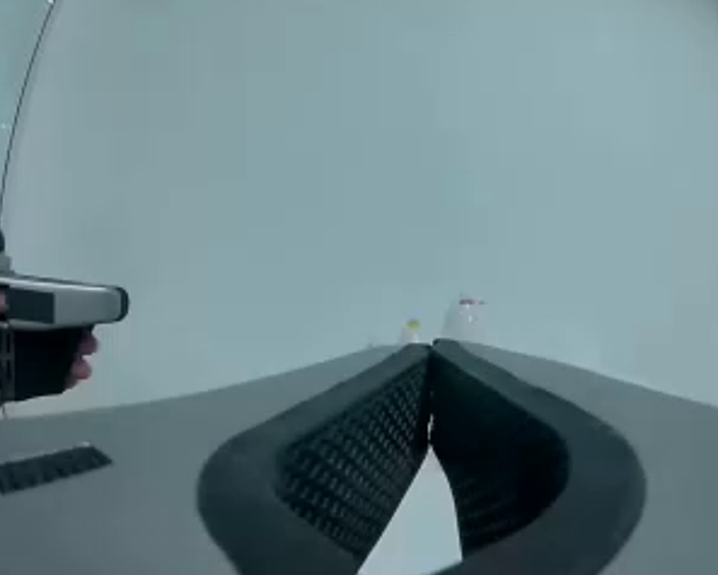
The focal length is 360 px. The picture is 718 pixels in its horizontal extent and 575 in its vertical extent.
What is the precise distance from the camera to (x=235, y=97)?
0.990m

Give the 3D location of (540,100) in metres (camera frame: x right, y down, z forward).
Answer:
(0.606, -0.608, 1.008)

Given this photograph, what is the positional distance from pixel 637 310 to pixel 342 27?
1.409 m

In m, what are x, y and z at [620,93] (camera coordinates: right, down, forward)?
(0.983, -0.684, 1.008)

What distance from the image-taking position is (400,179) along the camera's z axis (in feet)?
3.359

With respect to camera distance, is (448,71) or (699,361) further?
(699,361)

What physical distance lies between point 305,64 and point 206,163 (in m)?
0.421

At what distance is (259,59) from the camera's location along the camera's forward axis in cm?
98.0

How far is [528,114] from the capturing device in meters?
1.013

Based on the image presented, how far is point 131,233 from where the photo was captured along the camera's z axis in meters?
1.007

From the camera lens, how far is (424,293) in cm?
105.6

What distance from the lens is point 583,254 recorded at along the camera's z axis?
1.059 metres

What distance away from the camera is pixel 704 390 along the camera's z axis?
112.2 cm

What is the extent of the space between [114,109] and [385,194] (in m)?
0.888

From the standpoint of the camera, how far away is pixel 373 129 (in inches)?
39.71

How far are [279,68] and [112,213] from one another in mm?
654

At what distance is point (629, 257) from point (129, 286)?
5.159ft

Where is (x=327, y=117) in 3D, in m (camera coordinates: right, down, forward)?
(-0.108, -0.489, 1.002)

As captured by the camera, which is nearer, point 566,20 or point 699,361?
point 566,20

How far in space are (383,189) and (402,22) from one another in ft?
1.907
